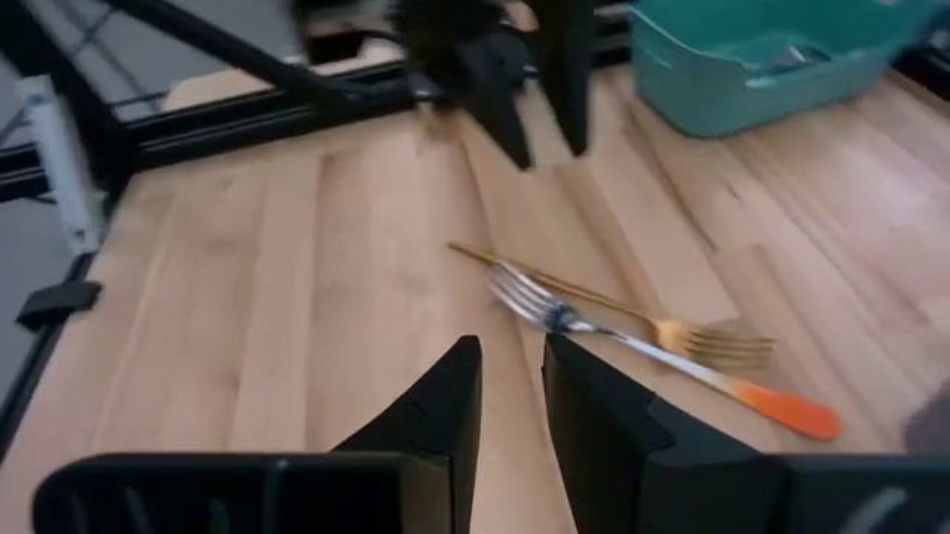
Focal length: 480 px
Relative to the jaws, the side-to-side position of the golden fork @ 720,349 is 0.134 m to the right.
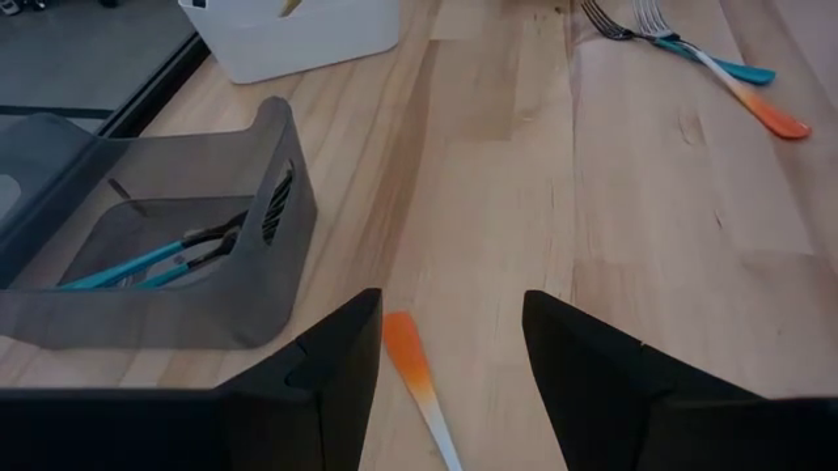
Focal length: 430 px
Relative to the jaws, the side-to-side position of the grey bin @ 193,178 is 0.179 m to the left.
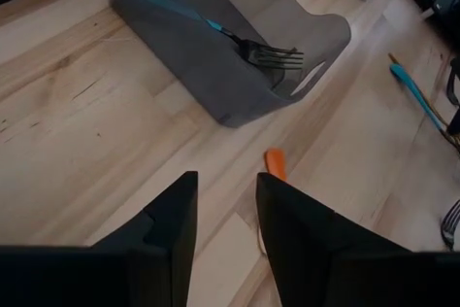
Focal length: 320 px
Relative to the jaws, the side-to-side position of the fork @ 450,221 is 0.294 m to the right.
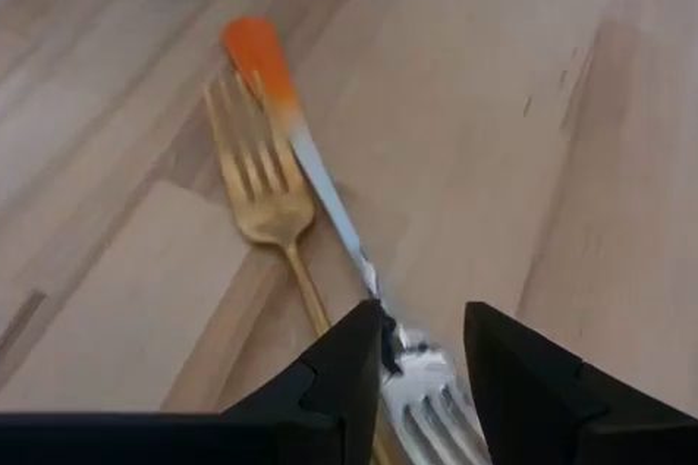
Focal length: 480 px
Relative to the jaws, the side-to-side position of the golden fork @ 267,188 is 0.052 m to the left.
